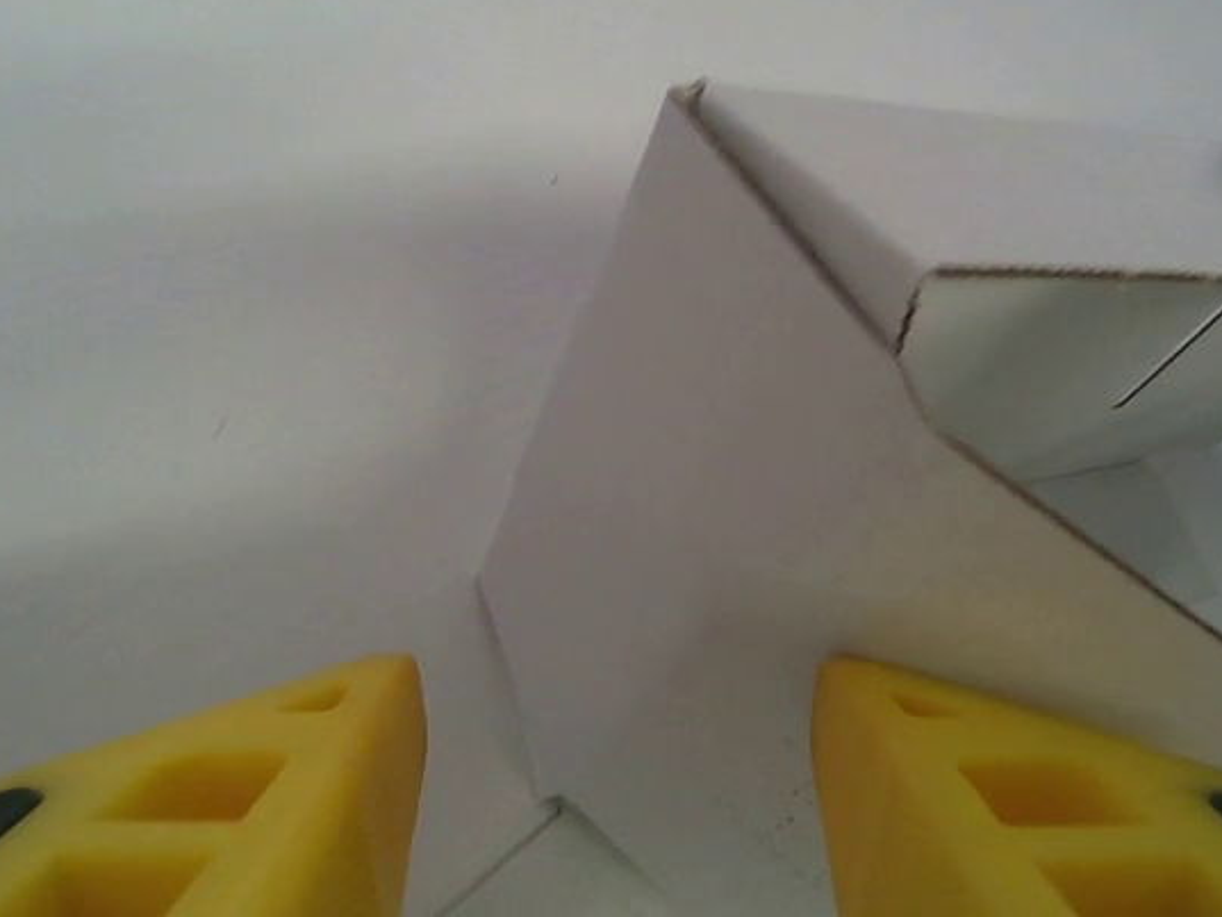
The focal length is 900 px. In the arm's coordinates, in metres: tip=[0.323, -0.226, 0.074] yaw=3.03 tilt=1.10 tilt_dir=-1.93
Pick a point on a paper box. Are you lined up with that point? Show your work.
Paper box: at (765, 508)
Going straight down, the gripper lands at: (470, 786)
Error right in the picture ≈ 0.004 m
Error up in the picture ≈ 0.015 m
Picture right, in the arm's axes = (cos(yaw), sin(yaw)) = (cos(3.03), sin(3.03)) = (-0.994, 0.111)
Picture up, in the arm's axes = (-sin(yaw), cos(yaw)) = (-0.111, -0.994)
Move = error right × picture right + error up × picture up = 0.004 × (-0.994, 0.111) + 0.015 × (-0.111, -0.994) = (-0.006, -0.014) m
Goal = tip + move = (0.323, -0.226) + (-0.006, -0.014) = (0.317, -0.240) m
Distance to move = √((-0.006)² + (-0.014)²) = 0.015 m
Lined up (within 0.02 m)? 0.015 < 0.02, so yes
